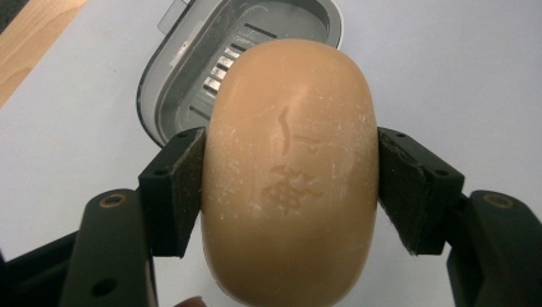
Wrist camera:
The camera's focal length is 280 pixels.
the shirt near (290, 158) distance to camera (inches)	no shirt in view
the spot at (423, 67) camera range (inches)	8
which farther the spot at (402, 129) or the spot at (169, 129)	spot at (402, 129)
